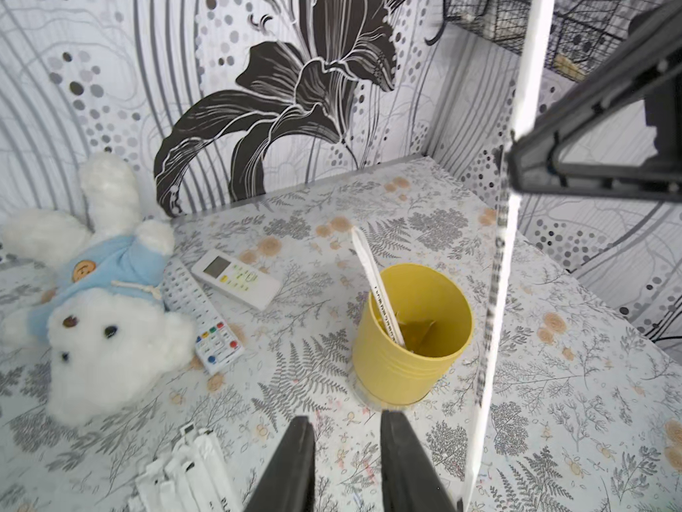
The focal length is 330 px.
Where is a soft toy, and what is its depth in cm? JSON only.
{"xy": [105, 325], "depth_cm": 34.3}
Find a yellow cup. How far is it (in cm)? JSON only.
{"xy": [398, 375], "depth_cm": 34.4}
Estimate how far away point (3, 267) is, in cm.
46.7
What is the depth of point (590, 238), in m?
0.674
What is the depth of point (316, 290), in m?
0.535
